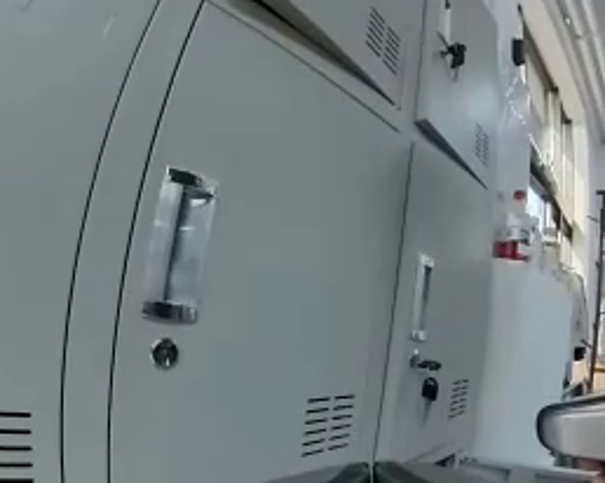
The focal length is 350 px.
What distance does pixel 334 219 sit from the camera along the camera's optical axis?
351 millimetres

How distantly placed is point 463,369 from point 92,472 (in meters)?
0.52

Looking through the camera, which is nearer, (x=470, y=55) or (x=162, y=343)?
(x=162, y=343)

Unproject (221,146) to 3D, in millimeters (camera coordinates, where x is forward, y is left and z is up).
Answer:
(280, 64, 75)

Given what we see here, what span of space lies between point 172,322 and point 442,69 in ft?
1.66

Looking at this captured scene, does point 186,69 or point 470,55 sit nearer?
point 186,69

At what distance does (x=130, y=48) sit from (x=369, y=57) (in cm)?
25.5

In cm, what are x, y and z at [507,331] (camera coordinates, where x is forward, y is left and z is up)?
(57.7, -38.4, -16.3)

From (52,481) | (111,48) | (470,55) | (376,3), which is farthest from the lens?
(470,55)

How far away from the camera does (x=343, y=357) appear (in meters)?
0.35

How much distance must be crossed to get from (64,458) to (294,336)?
0.665ft

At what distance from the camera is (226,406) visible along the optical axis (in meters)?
0.27

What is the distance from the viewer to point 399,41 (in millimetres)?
434

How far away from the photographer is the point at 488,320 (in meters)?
0.59

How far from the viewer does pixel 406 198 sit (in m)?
0.43

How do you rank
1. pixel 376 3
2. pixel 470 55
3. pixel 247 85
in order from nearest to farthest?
1. pixel 247 85
2. pixel 376 3
3. pixel 470 55

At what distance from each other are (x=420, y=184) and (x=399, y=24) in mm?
218

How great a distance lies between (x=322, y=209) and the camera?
34.2 cm

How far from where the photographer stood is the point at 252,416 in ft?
0.91

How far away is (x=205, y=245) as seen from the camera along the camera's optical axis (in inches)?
10.54

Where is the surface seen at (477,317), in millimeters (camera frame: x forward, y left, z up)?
(550, -300, -127)

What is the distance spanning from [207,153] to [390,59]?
0.913 ft

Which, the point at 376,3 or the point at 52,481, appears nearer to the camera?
the point at 52,481
